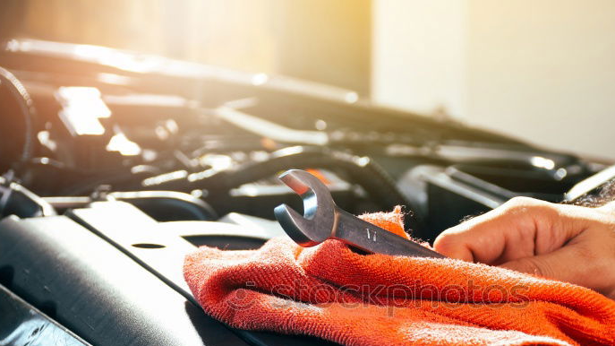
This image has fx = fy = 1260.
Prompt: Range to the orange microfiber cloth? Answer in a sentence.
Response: From where the picture was taken, the orange microfiber cloth is about 61.4 cm away.

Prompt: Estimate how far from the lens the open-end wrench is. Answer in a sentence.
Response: The open-end wrench sits 64.2 cm from the camera.

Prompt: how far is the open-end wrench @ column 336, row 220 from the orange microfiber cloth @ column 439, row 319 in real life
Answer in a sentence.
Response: The actual distance between the orange microfiber cloth @ column 439, row 319 and the open-end wrench @ column 336, row 220 is close to 7.7 cm.

